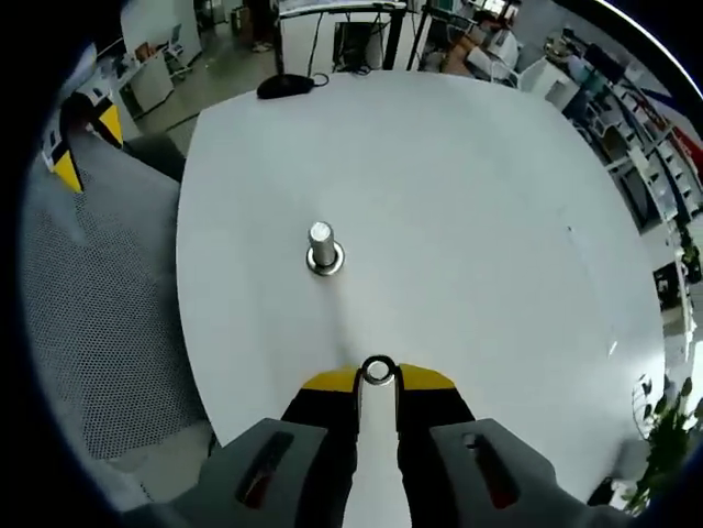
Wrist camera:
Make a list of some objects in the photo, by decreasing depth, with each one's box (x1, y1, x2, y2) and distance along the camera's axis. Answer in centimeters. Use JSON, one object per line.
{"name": "black computer mouse", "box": [257, 74, 315, 99], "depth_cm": 31.6}
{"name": "silver metal bolt", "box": [306, 221, 345, 276], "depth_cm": 19.4}

